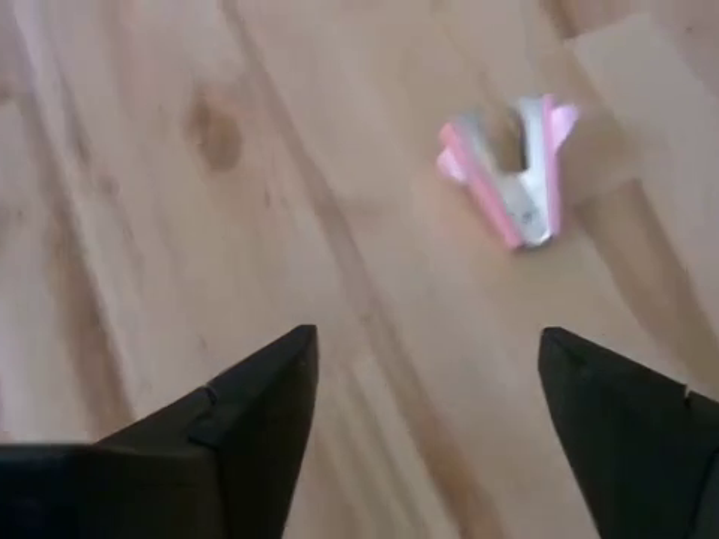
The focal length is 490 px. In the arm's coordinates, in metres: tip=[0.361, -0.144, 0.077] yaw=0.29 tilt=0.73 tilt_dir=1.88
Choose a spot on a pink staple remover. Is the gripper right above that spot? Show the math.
Pink staple remover: at (517, 195)
Going straight down, the gripper lands at: (422, 398)
Error right in the image ≈ 0.037 m
Error up in the image ≈ 0.071 m
Image right, in the arm's axes = (cos(yaw), sin(yaw)) = (cos(0.29), sin(0.29)) = (0.958, 0.286)
Image up, in the arm's axes = (-sin(yaw), cos(yaw)) = (-0.286, 0.958)
Move = error right · image right + error up · image up = 0.037 · (0.958, 0.286) + 0.071 · (-0.286, 0.958) = (0.015, 0.079) m
Goal = tip + move = (0.361, -0.144) + (0.015, 0.079) = (0.376, -0.065) m
Length of the move = √(0.015² + 0.079²) = 0.080 m
Lined up (within 0.02 m)? 0.080 ≥ 0.02, so no
